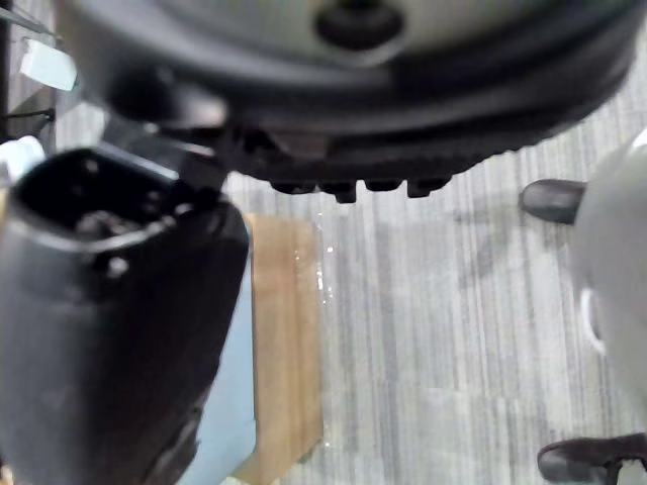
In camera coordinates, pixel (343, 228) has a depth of 26.7 in.
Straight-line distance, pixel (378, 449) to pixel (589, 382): 16.5 in.
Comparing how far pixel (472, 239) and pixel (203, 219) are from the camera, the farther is pixel (472, 239).
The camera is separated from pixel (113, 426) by 2.1 in.
